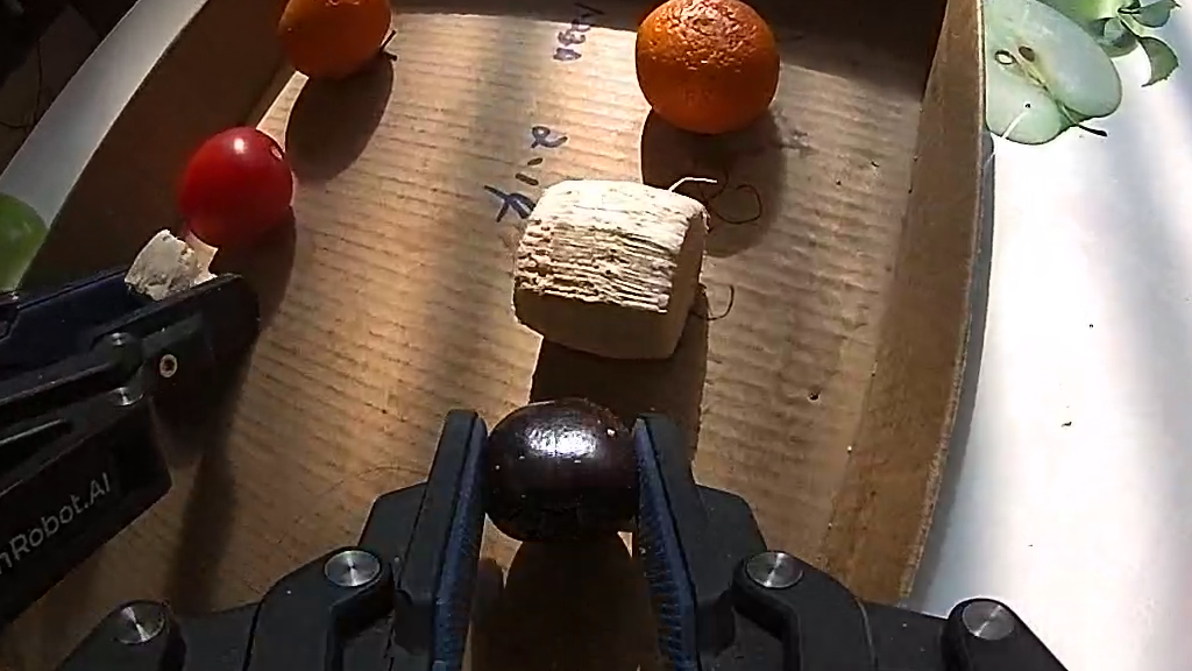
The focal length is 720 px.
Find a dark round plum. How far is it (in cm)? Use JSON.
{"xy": [563, 468], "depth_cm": 10.6}
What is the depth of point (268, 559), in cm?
14.1
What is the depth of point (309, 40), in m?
0.187
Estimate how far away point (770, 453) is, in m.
0.129
